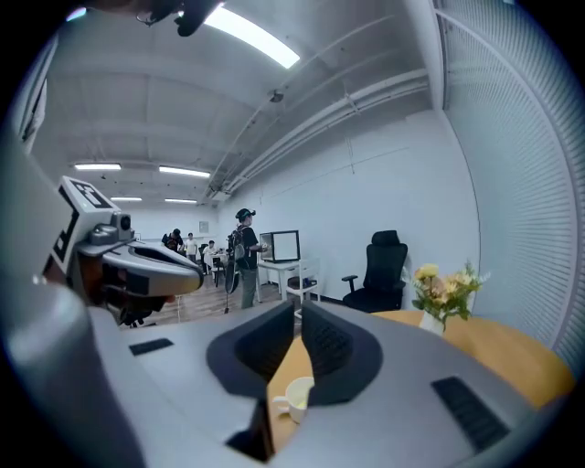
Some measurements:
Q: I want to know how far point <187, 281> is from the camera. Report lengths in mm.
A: 114 mm, roughly.
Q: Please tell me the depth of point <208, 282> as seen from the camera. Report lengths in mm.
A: The depth is 3533 mm.
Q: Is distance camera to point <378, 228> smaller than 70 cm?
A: No
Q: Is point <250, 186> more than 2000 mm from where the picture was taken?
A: Yes
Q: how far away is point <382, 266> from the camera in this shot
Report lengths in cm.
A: The camera is 148.3 cm from point <382, 266>.
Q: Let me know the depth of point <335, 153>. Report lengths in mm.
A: Looks like 2079 mm.
